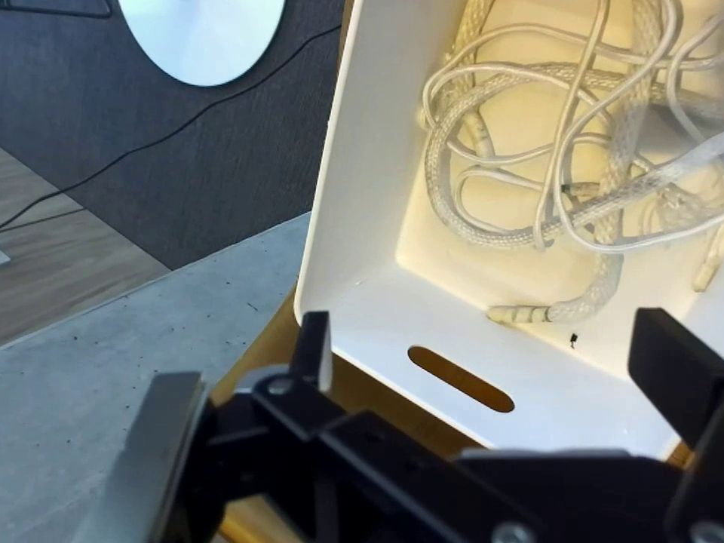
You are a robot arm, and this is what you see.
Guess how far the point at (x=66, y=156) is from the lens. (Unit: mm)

2038

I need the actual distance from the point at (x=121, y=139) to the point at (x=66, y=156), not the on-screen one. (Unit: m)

0.316

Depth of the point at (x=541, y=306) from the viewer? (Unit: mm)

501

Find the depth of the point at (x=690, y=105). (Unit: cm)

37.8

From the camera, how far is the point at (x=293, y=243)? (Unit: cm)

100.3

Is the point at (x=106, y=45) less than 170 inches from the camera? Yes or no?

yes

